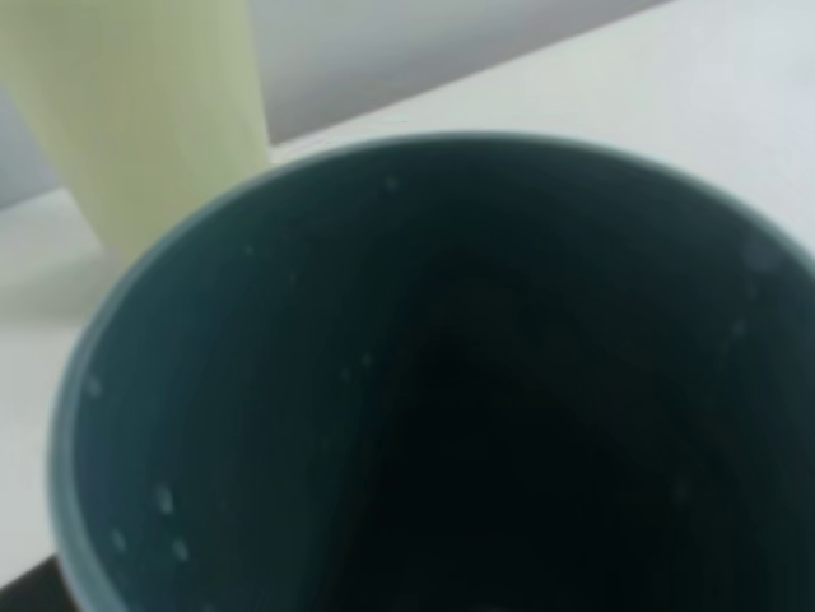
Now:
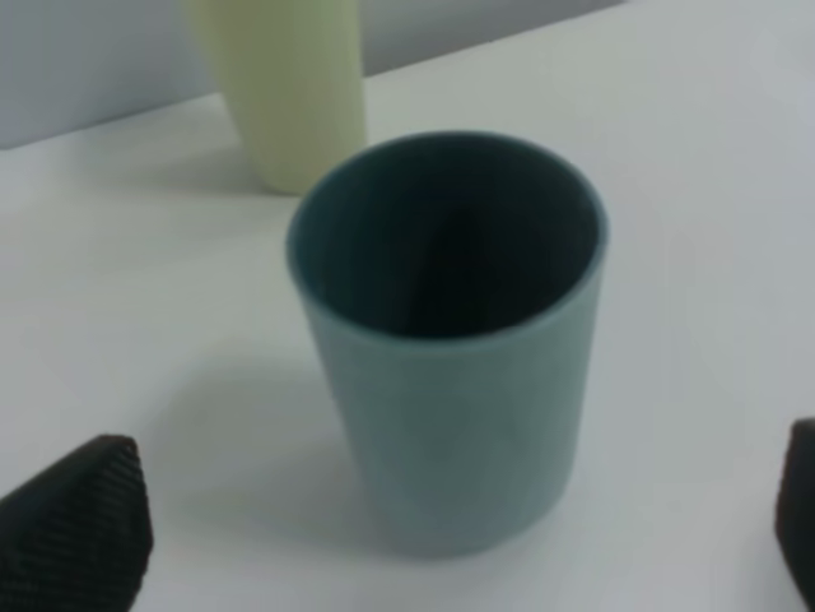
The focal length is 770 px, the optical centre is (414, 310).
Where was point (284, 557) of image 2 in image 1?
out of view
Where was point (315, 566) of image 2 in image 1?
out of view
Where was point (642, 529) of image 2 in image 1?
out of view
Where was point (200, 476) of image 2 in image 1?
out of view
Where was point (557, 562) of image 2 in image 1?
out of view
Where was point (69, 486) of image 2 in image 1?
on the gripper
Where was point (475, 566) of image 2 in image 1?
out of view
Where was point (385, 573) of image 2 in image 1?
out of view
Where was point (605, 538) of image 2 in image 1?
out of view
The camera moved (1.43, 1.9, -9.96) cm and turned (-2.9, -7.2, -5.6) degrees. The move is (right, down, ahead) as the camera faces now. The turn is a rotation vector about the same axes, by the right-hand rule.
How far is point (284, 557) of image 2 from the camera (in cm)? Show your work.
Same point in image 1: out of view, so can't triangulate
Depth by eye ≈ 23.6 cm
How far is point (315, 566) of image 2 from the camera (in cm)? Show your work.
Same point in image 1: out of view, so can't triangulate
Depth by eye ≈ 23.4 cm
